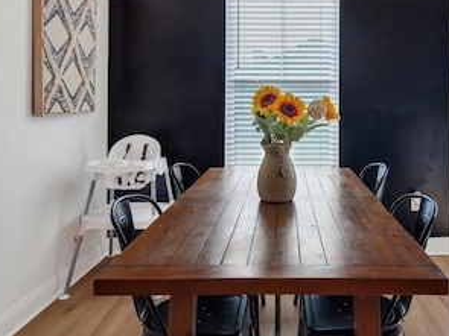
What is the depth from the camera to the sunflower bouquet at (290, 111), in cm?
197.7
